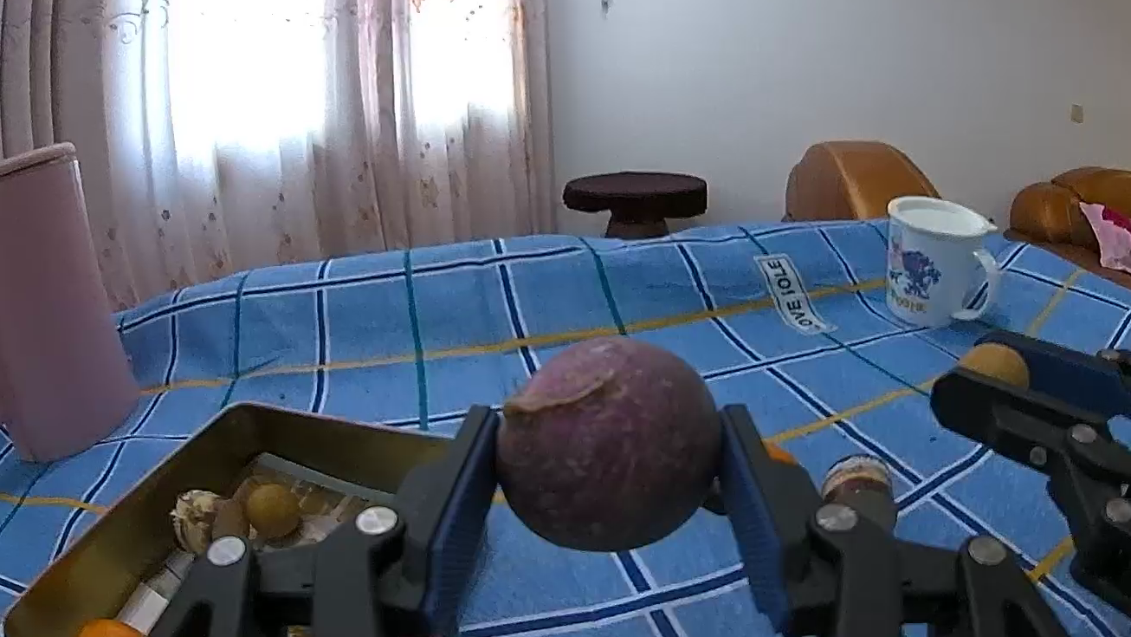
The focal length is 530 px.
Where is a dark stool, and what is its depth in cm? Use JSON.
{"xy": [636, 198], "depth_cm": 207.1}
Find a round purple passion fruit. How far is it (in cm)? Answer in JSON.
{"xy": [610, 445], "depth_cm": 9.2}
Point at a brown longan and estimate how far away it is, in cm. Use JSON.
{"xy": [274, 510], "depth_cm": 19.6}
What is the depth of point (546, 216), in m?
2.509
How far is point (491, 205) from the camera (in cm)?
210.5
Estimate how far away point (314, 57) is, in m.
1.140
